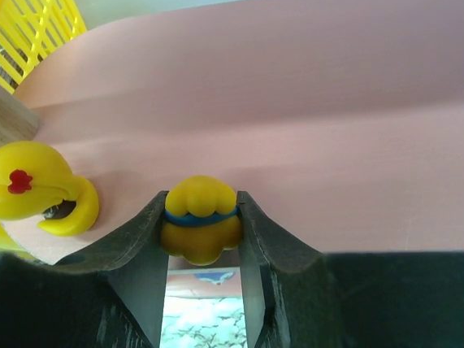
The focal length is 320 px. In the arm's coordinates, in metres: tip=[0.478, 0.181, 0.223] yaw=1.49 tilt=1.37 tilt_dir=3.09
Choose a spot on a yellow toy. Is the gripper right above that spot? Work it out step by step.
Yellow toy: at (24, 180)
Spot straight below the gripper: (204, 196)
Error right in the image ≈ -0.063 m
Error up in the image ≈ -0.003 m
Image right, in the arm's axes = (cos(yaw), sin(yaw)) = (cos(1.49), sin(1.49)) = (0.081, 0.997)
Image up, in the arm's axes = (-sin(yaw), cos(yaw)) = (-0.997, 0.081)
Move = error right × image right + error up × image up = -0.063 × (0.081, 0.997) + (-0.003) × (-0.997, 0.081) = (-0.002, -0.063) m
New position = tip + move = (0.478, 0.181) + (-0.002, -0.063) = (0.476, 0.118) m
Length of the move = √((-0.002)² + (-0.063)²) = 0.063 m
Lined up (within 0.02 m)? 0.063 ≥ 0.02, so no
